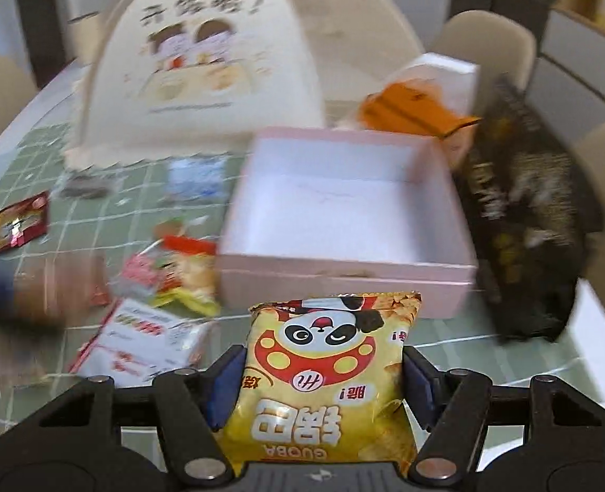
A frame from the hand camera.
Q1. dist the point at x=477, y=64 to the point at x=19, y=157? Report lengths in cm.
A1. 111.0 centimetres

Q2. Determine the distance from the point at x=564, y=439 to the point at x=188, y=182. Report lengths in cm.
A2. 43.3 centimetres

Q3. between the point at x=252, y=279 and the point at x=188, y=182 which is further from camera
A3. the point at x=188, y=182

Q4. The point at x=597, y=388 is how far from the point at x=571, y=384? Report lengths in cm.
A4. 2.9 centimetres

Q5. Of the two, the point at x=564, y=439 and the point at x=571, y=384, which is closest to the camera?
A5. the point at x=564, y=439

Q6. Which lies at a shorter distance from the camera: the point at x=19, y=157 or the point at x=597, y=388?
A6. the point at x=597, y=388

